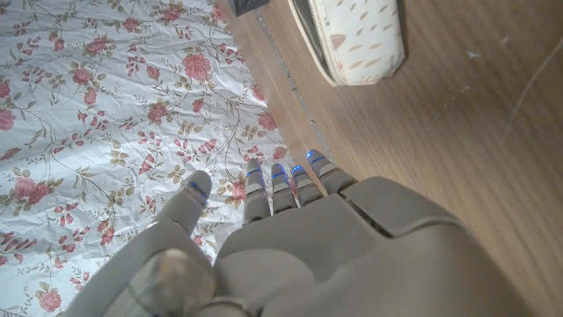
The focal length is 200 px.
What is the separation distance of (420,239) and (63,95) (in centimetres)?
84.3

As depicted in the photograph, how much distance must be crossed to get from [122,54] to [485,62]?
2.612ft

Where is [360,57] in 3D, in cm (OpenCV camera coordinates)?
(5.6, -6.5, 13.3)

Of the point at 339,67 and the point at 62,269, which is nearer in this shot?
the point at 339,67

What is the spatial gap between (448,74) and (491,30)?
0.97 inches

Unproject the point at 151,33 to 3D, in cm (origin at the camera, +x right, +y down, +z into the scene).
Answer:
(-39.1, -37.0, 61.4)

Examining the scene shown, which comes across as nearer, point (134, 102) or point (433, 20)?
point (433, 20)

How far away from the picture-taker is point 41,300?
0.464m

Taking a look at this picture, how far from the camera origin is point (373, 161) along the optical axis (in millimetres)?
216

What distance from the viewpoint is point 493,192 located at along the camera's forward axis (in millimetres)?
117

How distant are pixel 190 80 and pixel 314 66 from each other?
19.17 inches

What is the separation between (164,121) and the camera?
0.564 metres

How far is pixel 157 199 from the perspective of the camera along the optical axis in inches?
20.37

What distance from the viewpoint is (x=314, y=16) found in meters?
0.130

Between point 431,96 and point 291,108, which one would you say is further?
point 291,108

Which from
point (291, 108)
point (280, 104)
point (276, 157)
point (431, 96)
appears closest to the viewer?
point (431, 96)

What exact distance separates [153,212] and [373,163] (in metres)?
0.525

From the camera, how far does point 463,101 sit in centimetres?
11.2

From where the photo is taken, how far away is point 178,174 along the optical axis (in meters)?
0.537

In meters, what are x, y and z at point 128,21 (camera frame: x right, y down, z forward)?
(-0.466, -0.408, 0.619)

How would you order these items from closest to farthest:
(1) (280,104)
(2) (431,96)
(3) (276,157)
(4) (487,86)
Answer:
(4) (487,86), (2) (431,96), (1) (280,104), (3) (276,157)

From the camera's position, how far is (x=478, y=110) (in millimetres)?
107

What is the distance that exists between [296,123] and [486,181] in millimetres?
309
